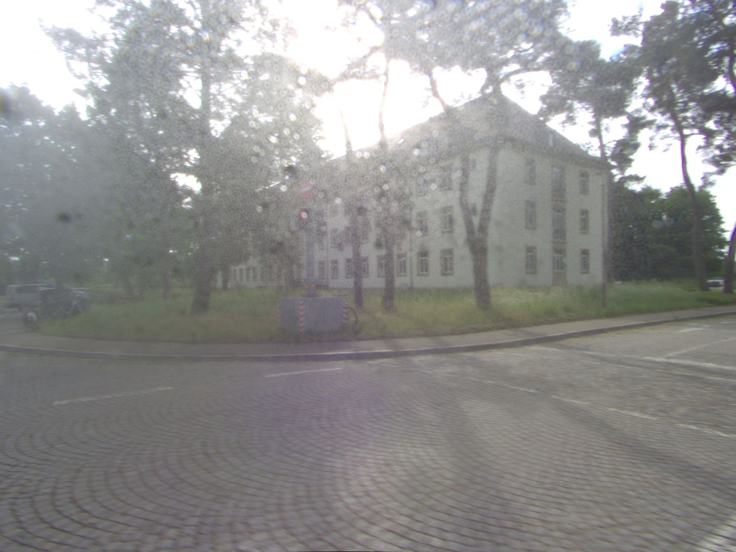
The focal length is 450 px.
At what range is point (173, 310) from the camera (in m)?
17.6

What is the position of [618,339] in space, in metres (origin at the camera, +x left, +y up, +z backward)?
(-6.57, -1.62, -12.29)

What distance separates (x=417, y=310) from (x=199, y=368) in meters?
12.5

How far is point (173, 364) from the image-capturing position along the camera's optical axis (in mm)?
9131

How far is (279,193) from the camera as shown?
20513 millimetres

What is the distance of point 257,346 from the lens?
36.0ft

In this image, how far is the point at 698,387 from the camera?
6.68m

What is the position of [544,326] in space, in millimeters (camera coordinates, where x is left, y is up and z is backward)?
(-5677, -1563, -14907)

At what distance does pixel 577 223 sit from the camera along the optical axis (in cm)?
4197

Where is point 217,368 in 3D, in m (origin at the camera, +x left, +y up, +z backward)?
(2.88, -1.69, -8.44)

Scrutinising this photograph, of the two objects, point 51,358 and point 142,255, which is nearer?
point 51,358

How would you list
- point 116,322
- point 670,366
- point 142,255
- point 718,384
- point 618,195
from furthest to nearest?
point 142,255 → point 618,195 → point 116,322 → point 670,366 → point 718,384

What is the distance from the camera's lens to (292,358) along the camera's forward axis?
9696 mm

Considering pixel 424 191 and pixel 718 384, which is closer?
pixel 718 384

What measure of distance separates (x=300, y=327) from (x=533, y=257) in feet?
101

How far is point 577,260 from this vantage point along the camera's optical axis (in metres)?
41.9

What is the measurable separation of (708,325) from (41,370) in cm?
1894

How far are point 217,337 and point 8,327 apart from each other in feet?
36.9

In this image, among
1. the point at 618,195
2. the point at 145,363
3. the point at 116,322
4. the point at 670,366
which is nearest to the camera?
the point at 670,366

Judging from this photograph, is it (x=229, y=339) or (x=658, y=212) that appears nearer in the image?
(x=229, y=339)

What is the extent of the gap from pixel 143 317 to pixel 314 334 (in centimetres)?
700

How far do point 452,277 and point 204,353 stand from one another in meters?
30.8

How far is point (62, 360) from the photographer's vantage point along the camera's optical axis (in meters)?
9.41
